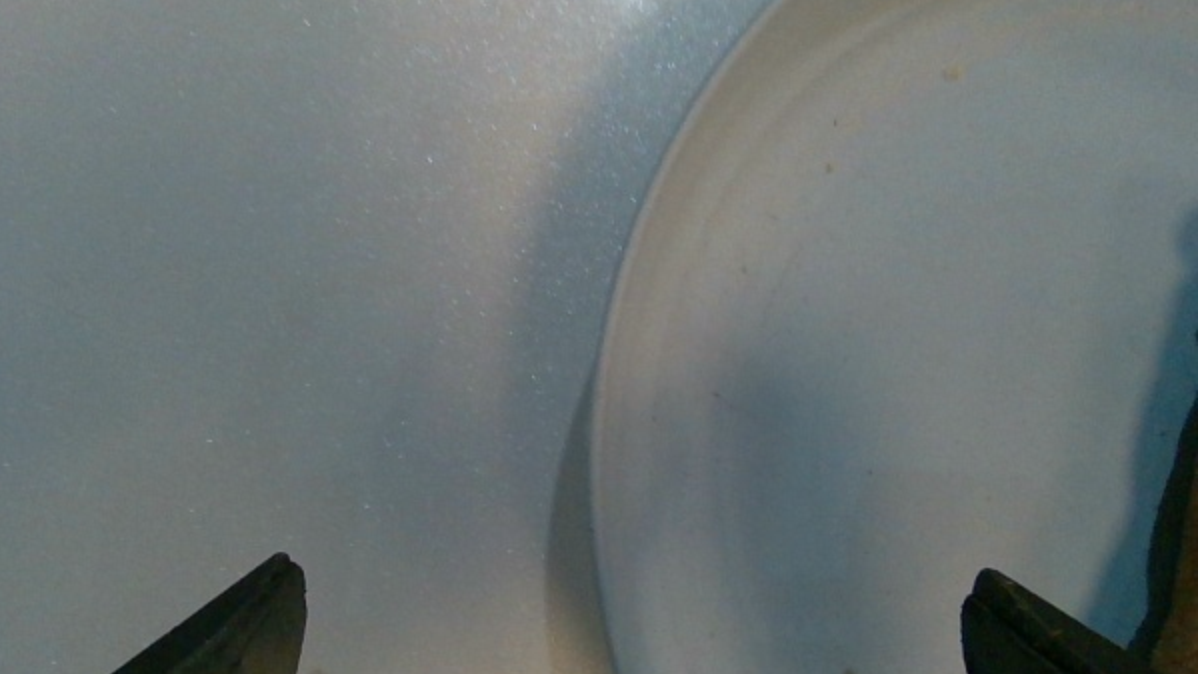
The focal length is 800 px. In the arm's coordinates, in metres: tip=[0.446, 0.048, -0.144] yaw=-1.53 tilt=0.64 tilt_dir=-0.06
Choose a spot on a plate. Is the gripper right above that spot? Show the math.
Plate: at (899, 369)
Spot straight below the gripper: (595, 573)
Error right in the picture ≈ 0.048 m
Error up in the picture ≈ 0.034 m
Picture right, in the arm's axes = (cos(yaw), sin(yaw)) = (cos(-1.53), sin(-1.53)) = (0.041, -0.999)
Picture up, in the arm's axes = (-sin(yaw), cos(yaw)) = (0.999, 0.041)
Move = error right · picture right + error up · picture up = 0.048 · (0.041, -0.999) + 0.034 · (0.999, 0.041) = (0.036, -0.047) m
Goal = tip + move = (0.446, 0.048) + (0.036, -0.047) = (0.482, 0.001) m
Distance to move = √(0.036² + (-0.047)²) = 0.059 m
Lined up (within 0.02 m)? 0.059 ≥ 0.02, so no
